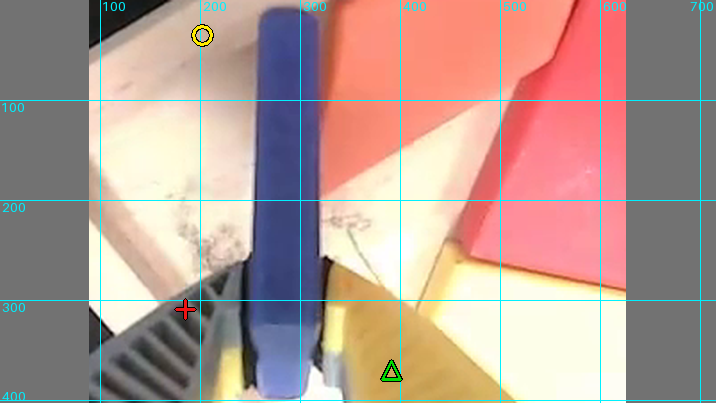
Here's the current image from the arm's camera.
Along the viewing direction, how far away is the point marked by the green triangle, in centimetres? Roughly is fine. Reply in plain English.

The distance from the camera to the point marked by the green triangle is 10 centimetres.

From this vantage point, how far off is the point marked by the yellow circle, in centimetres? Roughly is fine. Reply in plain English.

Relative to the camera, the point marked by the yellow circle sits at a depth of 12 centimetres.

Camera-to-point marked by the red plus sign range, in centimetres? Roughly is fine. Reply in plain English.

In camera coordinates, the point marked by the red plus sign has a depth of 11 centimetres.

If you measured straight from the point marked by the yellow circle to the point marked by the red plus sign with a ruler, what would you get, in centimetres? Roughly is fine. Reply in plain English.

The straight-line distance between the point marked by the yellow circle and the point marked by the red plus sign is 4 centimetres.

